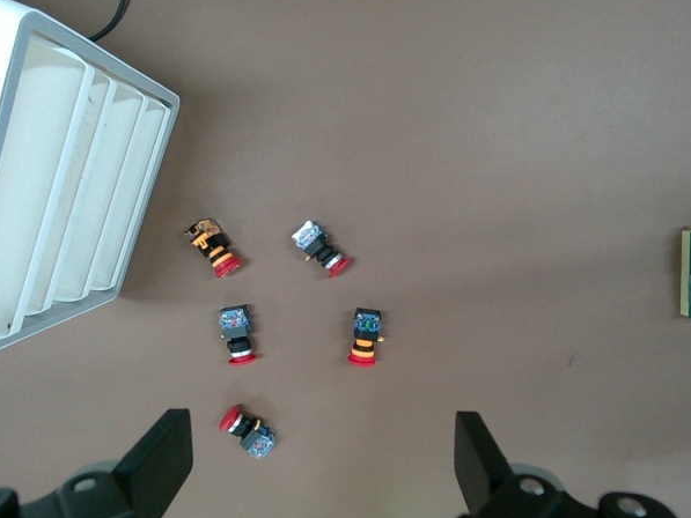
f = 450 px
From the lens, point column 399, row 184 is about 60.6 centimetres away.
The camera depth at point column 17, row 190 is 36.0 centimetres.
Depth-wise, of point column 281, row 97 and point column 616, row 500, the nearer is point column 616, row 500.
Point column 85, row 439 appears at a camera distance of 65.6 centimetres.
Between point column 0, row 359 and point column 176, row 482, the object deeper in the scene is point column 0, row 359.
